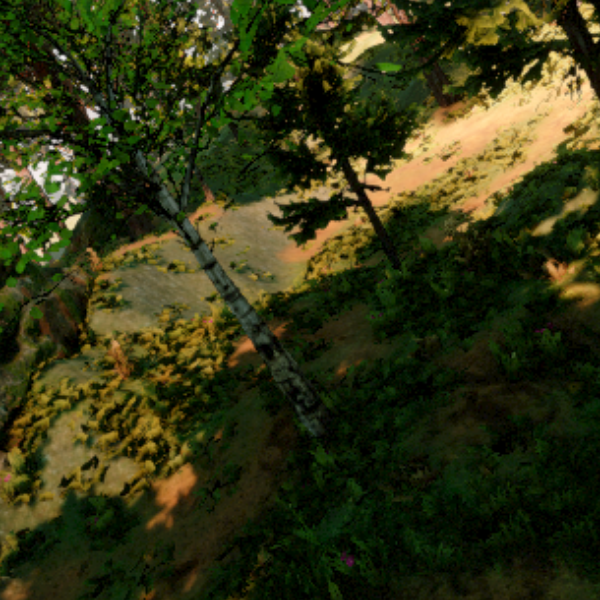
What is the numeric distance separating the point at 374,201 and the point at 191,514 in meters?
14.0

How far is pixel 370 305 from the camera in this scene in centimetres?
1153

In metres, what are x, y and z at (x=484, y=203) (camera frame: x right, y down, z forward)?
(4.23, -2.36, 15.28)

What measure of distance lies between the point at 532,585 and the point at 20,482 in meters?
7.96

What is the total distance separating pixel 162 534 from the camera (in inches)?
335

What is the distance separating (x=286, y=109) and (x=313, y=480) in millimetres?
7538

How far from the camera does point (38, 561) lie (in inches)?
356

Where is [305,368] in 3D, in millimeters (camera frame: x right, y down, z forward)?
(27, 985, 9981)

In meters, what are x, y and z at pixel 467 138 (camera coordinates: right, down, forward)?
(5.22, -5.25, 20.41)

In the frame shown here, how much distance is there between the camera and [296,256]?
761 inches

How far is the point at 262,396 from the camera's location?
32.1 ft

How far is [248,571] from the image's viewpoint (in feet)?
22.1

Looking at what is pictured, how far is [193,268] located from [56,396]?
23.3 feet

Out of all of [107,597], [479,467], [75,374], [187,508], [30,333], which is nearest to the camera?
[479,467]

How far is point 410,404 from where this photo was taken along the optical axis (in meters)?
6.82

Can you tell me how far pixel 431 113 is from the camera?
25.4 m

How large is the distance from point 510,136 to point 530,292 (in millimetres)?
12268

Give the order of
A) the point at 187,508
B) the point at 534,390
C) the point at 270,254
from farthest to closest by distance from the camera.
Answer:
the point at 270,254 → the point at 187,508 → the point at 534,390

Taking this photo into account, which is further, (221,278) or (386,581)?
(221,278)

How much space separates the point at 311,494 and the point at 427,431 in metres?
1.56

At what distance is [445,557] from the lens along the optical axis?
193 inches

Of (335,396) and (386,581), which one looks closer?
(386,581)

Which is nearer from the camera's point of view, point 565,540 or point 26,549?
point 565,540
